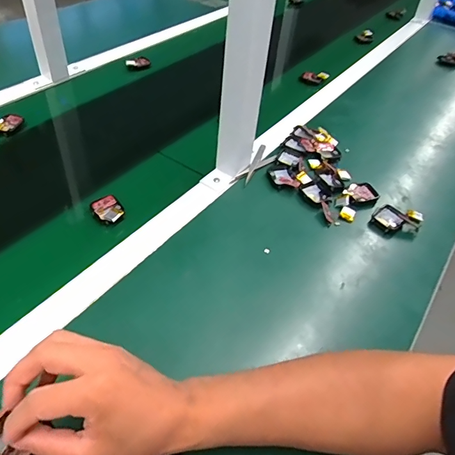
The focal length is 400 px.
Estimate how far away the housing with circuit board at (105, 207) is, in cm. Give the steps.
Edge pixels: (95, 216), (120, 203)
Real size parallel to the image plane ~ 3.9 cm
Size in pixels = sqrt((120 - 95)**2 + (216 - 203)**2) = 28 px
Distance = focal length * real size / size in pixels = 400 * 3.9 / 28 = 55.7 cm
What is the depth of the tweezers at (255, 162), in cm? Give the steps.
Edge pixels: (263, 144), (231, 183)
Real size parallel to the image plane ~ 8.0 cm
Size in pixels = sqrt((263 - 231)**2 + (183 - 144)**2) = 50 px
Distance = focal length * real size / size in pixels = 400 * 8.0 / 50 = 64.0 cm
